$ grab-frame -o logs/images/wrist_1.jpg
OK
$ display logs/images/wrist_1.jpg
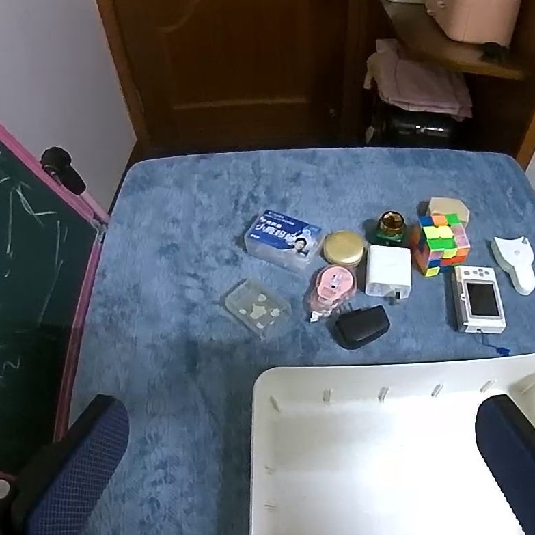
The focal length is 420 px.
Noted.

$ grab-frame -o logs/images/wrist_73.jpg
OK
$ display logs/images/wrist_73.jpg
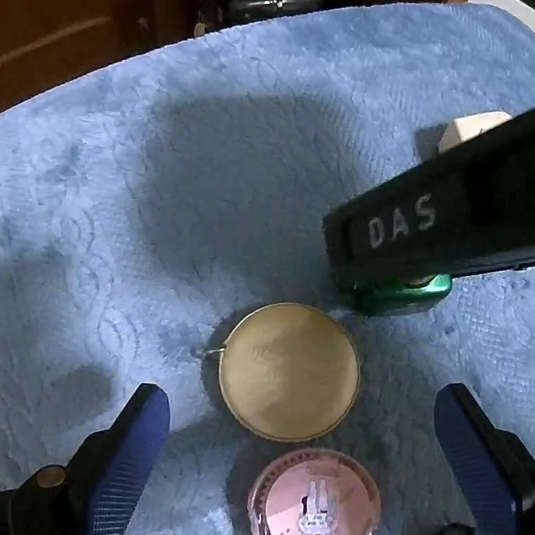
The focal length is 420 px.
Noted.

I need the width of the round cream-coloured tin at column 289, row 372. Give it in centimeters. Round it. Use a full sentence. From the image, the width of the round cream-coloured tin at column 289, row 372 is estimated at 5 cm.
